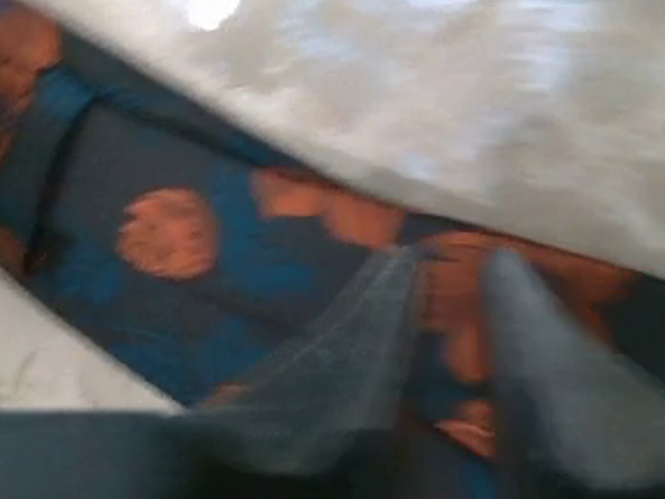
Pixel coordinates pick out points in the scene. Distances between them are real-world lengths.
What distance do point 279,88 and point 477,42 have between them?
4.6 centimetres

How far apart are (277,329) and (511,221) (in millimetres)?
57

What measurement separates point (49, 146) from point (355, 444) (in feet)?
0.534

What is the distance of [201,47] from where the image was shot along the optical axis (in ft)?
0.669

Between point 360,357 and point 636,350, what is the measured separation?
9.4cm

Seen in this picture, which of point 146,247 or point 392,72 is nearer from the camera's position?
point 392,72

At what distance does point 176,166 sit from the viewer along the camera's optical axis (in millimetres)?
208

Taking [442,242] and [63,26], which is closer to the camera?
[442,242]

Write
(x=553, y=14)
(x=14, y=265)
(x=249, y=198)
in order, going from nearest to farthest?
(x=553, y=14) < (x=249, y=198) < (x=14, y=265)

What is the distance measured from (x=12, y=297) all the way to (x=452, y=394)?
122mm

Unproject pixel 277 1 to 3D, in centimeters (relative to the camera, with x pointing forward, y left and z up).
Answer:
(19.3, 1.2, 5.3)

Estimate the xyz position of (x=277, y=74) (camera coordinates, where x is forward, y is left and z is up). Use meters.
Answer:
(0.198, 0.012, 0.038)

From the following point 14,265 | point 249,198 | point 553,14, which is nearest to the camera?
point 553,14

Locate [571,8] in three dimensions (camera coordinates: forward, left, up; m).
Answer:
(0.167, -0.046, 0.046)

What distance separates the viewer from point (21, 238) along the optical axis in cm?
22.5

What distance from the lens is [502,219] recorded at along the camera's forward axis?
0.603 feet

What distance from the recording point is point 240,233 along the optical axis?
0.666 ft

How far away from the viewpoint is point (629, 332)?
17.3 cm

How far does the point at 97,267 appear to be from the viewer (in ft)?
0.723

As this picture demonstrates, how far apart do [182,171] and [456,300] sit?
0.069 m

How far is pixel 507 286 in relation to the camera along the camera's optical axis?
4.87 inches

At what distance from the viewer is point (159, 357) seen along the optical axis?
21.9cm

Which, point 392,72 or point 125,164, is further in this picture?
point 125,164
